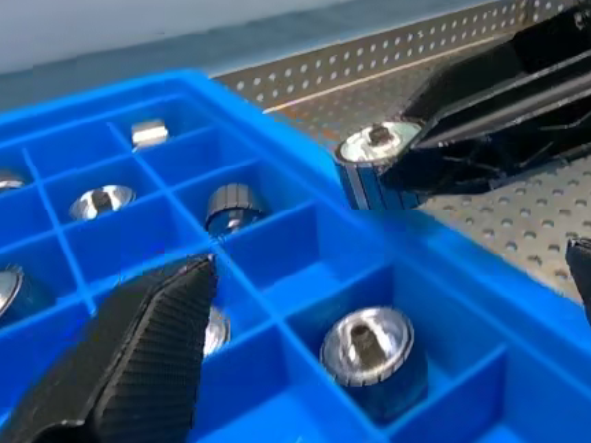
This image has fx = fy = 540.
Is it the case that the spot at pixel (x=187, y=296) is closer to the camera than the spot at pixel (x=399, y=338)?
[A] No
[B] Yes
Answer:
B
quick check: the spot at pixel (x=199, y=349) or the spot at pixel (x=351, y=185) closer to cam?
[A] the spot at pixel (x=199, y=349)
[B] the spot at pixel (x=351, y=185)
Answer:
A
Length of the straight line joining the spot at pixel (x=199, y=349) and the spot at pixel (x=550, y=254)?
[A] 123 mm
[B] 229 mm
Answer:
B
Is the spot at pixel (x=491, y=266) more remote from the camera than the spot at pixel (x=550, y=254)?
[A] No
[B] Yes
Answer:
A
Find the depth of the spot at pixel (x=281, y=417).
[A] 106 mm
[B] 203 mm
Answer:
B
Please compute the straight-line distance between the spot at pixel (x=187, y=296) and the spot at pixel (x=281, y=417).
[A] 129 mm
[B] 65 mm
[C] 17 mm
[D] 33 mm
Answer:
A
